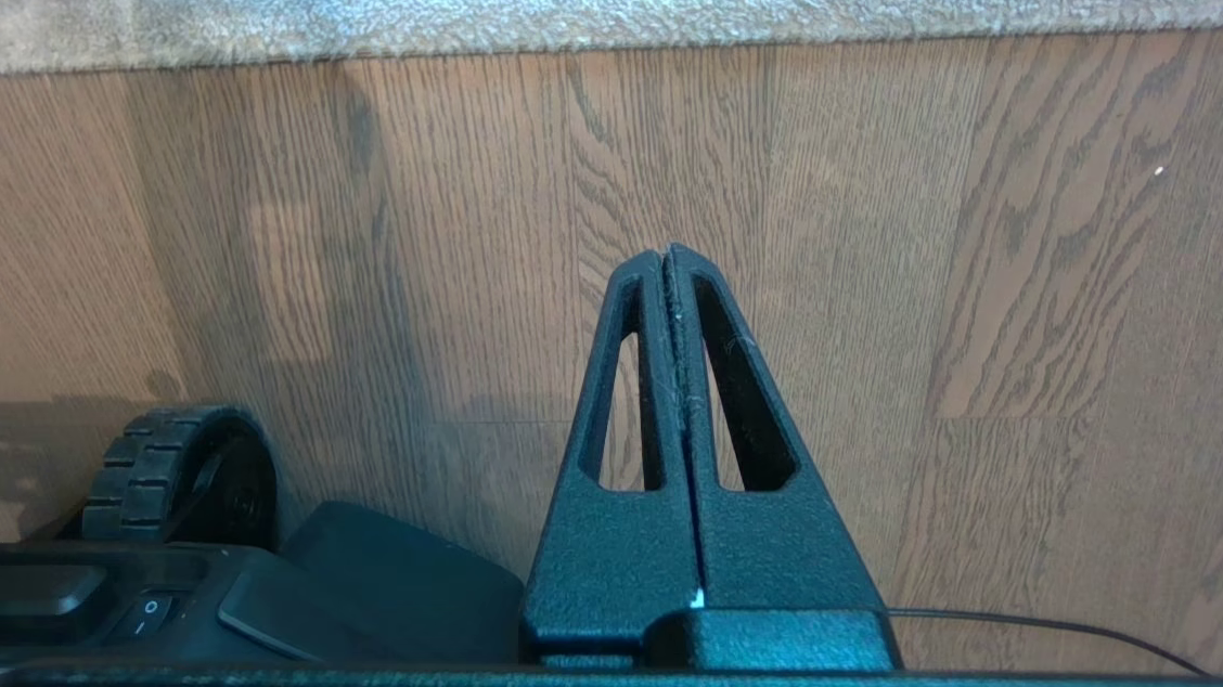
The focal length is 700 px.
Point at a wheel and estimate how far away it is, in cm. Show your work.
Position in the image: (183, 488)
Edge pixels: (100, 470), (274, 478)
Size in pixels = sqrt((274 - 100)^2 + (478 - 470)^2) = 174 px
Physical size: about 11.8 cm
Distance from the camera = focal length * physical size / size in pixels = 700 * 11.8 / 174 = 47.5 cm
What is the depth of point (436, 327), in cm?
50.8
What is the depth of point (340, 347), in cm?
51.9
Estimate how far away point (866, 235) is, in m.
0.46
